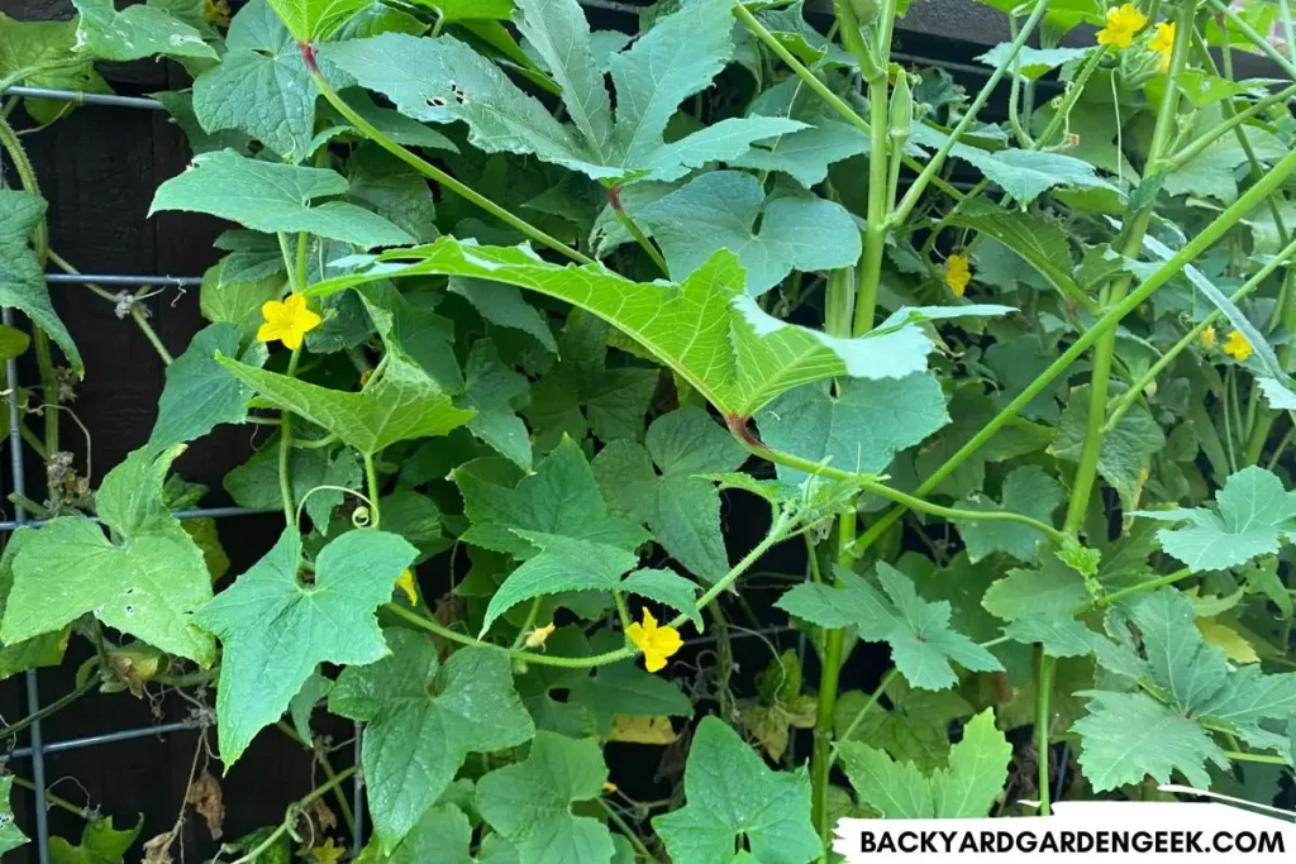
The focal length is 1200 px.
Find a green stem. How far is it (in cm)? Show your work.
Location: (434, 170)
Endpoints: (303, 53), (592, 263)
Span in the image = sqrt((592 - 303)^2 + (263 - 53)^2) = 357 px
True span: about 21.3 cm
Distance = focal length * true span / span in the image = 1200 * 21.3 / 357 = 71.6 cm
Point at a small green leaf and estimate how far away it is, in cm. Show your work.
Location: (275, 199)
Endpoints: (171, 177), (413, 237)
Span in the image = sqrt((413 - 171)^2 + (237 - 177)^2) = 249 px
True span: about 14.0 cm
Distance = focal length * true span / span in the image = 1200 * 14.0 / 249 = 67.5 cm
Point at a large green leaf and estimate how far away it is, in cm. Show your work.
Location: (689, 320)
Endpoints: (320, 283), (1010, 310)
Span in the image = sqrt((1010 - 320)^2 + (310 - 283)^2) = 691 px
True span: about 32.9 cm
Distance = focal length * true span / span in the image = 1200 * 32.9 / 691 = 57.1 cm
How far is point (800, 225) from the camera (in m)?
0.780
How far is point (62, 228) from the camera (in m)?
0.831
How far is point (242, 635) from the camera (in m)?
0.619
